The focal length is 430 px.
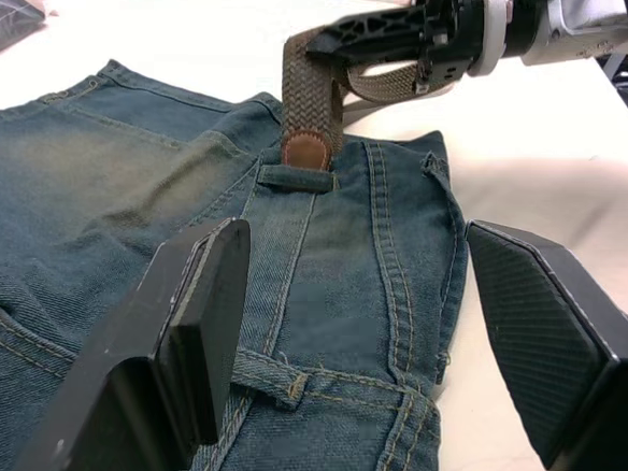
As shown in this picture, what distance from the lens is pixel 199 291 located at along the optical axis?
0.064 metres

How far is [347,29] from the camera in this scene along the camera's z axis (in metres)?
0.263

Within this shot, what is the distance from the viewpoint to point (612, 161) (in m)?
0.358

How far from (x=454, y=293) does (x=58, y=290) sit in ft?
0.638

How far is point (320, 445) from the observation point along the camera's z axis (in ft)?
0.512

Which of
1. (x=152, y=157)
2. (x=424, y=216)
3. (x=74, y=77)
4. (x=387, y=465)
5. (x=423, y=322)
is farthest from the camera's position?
(x=74, y=77)

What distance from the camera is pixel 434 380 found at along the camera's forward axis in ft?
0.588

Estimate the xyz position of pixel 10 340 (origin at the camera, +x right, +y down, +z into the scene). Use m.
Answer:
(-0.132, 0.046, 0.186)

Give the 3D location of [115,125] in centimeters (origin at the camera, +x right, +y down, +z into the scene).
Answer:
(-16.0, -8.9, 34.2)

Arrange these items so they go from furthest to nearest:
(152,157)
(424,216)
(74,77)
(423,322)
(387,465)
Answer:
(74,77) > (152,157) > (424,216) > (423,322) > (387,465)

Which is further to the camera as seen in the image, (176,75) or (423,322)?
(176,75)

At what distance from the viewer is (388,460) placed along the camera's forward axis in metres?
0.151

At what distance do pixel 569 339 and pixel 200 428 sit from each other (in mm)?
58

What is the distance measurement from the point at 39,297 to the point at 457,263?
0.684 ft

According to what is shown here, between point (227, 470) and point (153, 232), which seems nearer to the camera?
point (227, 470)

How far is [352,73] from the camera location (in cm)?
28.3

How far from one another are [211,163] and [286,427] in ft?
0.649

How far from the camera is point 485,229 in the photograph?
8.8 centimetres

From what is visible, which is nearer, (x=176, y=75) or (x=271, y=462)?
(x=271, y=462)

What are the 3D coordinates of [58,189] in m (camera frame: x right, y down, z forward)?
(-0.163, -0.029, 0.272)

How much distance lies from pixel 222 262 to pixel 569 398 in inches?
2.29

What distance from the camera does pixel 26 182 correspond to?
276 millimetres
